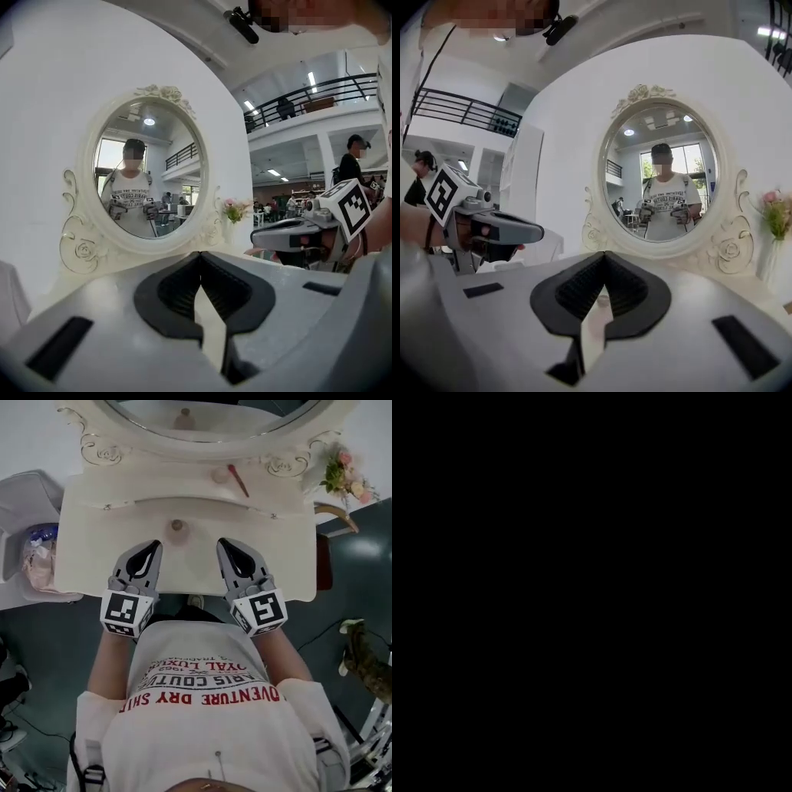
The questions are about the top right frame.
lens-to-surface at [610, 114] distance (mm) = 496
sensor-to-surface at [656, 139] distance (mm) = 398
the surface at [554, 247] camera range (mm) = 784
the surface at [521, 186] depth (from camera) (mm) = 1013
